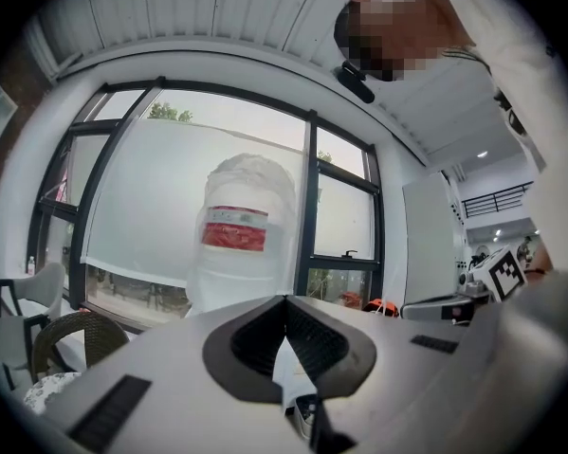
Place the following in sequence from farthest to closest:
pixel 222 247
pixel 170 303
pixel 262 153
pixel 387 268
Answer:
pixel 387 268 > pixel 262 153 > pixel 170 303 > pixel 222 247

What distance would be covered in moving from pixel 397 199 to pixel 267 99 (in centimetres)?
164.8

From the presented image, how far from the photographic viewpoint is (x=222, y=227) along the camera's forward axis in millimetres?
309

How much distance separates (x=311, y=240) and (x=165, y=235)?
98.8 centimetres

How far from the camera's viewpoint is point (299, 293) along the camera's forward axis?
0.911 m

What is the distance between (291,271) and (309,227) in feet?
1.100

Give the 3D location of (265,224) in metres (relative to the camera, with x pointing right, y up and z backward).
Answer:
(-0.043, 0.007, -0.339)

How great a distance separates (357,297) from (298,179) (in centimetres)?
131.9

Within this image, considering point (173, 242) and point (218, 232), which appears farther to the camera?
point (173, 242)

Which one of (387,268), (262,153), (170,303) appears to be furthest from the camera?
(387,268)

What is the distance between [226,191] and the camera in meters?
0.320

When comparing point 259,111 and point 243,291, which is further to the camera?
point 259,111

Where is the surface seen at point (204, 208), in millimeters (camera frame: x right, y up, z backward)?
(-215, 52, -354)

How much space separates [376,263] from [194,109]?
88.76 inches

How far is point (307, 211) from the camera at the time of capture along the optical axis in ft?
3.368

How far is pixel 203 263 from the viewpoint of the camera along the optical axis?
0.304 metres

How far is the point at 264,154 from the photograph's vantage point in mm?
1068

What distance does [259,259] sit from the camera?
0.324 meters

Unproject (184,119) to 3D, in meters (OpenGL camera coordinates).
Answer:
(-0.845, 0.922, -0.899)

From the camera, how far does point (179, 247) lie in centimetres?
77.8

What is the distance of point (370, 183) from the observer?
1.367 metres

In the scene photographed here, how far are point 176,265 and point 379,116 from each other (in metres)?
2.352

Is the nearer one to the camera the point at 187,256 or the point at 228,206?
the point at 228,206
